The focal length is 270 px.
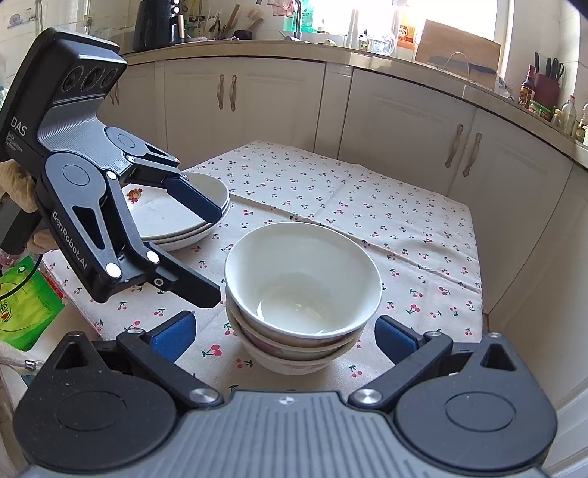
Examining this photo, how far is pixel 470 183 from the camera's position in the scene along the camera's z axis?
695 mm

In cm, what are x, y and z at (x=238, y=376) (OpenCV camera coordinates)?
(-4.6, 11.4, 20.9)

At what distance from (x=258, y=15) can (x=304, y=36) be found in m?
0.301

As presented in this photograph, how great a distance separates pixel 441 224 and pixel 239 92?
2.703ft

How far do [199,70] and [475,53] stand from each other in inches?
44.64

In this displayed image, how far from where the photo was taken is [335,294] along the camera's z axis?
0.758 feet

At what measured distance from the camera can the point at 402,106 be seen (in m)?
0.696

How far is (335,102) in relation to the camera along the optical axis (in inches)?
30.83

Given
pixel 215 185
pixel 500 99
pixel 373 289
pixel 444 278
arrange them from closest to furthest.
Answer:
pixel 373 289, pixel 444 278, pixel 215 185, pixel 500 99

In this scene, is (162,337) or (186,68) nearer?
(162,337)

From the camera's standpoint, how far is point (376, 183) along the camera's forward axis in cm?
56.1

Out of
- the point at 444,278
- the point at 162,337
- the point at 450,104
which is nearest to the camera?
the point at 162,337

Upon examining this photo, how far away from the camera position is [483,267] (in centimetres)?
78.4

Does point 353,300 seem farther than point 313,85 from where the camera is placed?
No

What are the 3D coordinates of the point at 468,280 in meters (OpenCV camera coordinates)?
(0.248, 0.056, 0.335)

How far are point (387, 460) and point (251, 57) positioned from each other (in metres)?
1.042

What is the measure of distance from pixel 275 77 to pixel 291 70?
0.066 m

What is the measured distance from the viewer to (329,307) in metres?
0.232

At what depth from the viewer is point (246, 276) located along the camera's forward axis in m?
0.217

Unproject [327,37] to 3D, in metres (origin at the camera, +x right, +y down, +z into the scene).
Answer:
(0.173, -0.993, 1.095)

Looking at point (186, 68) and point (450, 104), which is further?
point (186, 68)

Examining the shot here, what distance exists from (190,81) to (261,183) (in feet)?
2.668

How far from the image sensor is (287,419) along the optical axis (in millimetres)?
46
